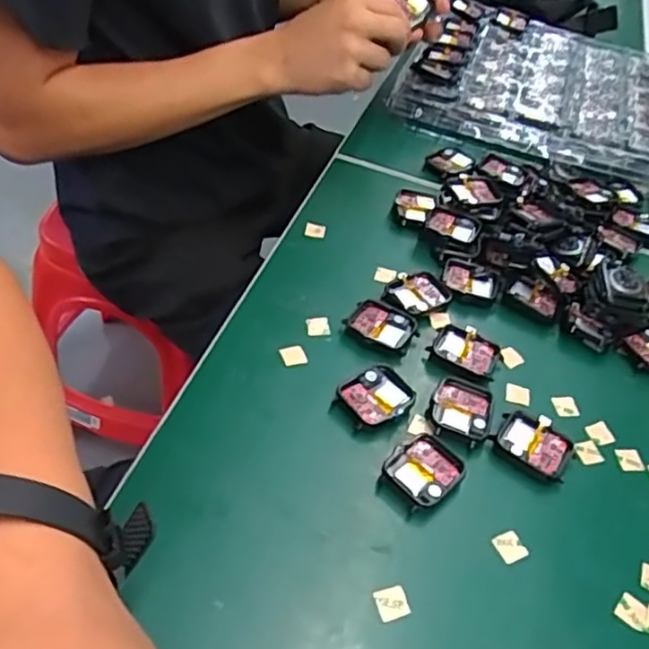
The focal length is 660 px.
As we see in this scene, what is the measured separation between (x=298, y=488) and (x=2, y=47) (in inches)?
17.55

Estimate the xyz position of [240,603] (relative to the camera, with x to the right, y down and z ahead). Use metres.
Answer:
(-0.041, 0.137, 0.318)

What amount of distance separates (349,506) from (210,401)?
0.381 ft

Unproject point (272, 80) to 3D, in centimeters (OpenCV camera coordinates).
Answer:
(-4.7, -22.1, 59.9)

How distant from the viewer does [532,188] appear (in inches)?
22.78

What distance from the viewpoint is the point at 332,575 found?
0.335 m

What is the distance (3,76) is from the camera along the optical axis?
0.562 meters

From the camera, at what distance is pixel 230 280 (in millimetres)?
772

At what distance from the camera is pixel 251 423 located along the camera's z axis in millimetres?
401

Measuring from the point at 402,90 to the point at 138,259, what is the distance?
1.140 feet

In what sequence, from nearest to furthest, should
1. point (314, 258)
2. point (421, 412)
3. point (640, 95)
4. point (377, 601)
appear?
1. point (377, 601)
2. point (421, 412)
3. point (314, 258)
4. point (640, 95)

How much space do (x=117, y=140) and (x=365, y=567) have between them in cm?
45.7

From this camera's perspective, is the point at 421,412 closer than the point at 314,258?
Yes

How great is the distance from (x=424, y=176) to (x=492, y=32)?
0.275 meters

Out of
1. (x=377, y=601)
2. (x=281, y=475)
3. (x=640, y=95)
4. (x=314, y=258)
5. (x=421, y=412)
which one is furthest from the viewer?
(x=640, y=95)

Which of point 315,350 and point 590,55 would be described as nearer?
point 315,350

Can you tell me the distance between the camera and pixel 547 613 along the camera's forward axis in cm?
33.6

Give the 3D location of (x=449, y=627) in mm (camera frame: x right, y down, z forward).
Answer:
(62, 151, 323)

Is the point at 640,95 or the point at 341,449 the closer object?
the point at 341,449

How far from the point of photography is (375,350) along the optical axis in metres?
0.446

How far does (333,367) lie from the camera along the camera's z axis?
16.93 inches

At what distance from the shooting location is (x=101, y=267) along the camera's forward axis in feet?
2.575

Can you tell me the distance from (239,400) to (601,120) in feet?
1.562
